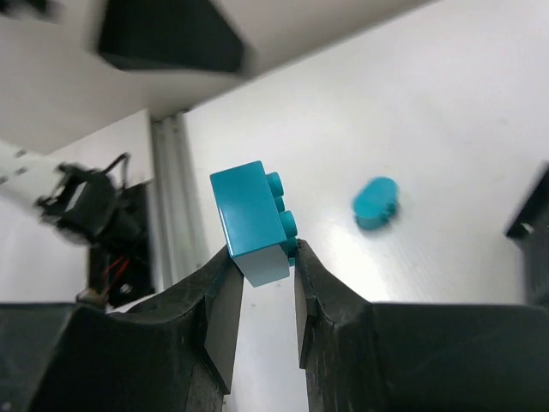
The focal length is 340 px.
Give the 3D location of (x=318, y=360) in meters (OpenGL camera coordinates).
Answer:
(0.006, -0.025, -0.053)

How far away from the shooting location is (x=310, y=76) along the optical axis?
591mm

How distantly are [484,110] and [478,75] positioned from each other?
0.069 m

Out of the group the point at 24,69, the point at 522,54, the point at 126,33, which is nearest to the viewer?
the point at 126,33

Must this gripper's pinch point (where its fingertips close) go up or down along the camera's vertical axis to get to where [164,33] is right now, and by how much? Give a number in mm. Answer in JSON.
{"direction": "up", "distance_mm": 94}

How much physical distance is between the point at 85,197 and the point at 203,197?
16.5 cm

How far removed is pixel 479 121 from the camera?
0.449 meters

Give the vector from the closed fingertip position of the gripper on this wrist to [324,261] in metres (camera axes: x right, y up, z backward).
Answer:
(0.058, -0.051, -0.263)

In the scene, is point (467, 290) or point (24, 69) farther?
point (24, 69)

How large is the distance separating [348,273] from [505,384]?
37.7cm

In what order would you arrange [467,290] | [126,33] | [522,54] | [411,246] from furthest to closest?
[522,54], [411,246], [467,290], [126,33]

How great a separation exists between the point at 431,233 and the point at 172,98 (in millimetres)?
544

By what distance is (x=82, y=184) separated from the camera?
0.404 metres

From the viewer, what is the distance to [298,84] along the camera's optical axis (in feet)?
1.934

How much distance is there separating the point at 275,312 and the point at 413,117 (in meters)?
0.332

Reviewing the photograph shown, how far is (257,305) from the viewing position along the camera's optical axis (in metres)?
0.407

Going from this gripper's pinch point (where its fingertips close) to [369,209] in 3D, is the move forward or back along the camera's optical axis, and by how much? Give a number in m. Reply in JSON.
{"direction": "forward", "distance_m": 0.246}

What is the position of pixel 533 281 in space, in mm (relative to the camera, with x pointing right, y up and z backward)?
(222, -69, -294)

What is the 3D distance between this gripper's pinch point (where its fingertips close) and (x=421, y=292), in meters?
0.276

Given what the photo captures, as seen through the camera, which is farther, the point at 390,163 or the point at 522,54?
the point at 522,54

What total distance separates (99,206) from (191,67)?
1.095ft

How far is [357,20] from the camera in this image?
65.9cm

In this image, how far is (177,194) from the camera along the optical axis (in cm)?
54.8

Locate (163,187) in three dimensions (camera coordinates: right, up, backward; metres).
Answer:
(-0.200, 0.027, -0.565)

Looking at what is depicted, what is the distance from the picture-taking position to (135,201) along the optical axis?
54.6cm

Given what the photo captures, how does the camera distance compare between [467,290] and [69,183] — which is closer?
[467,290]

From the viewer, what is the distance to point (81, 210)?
395mm
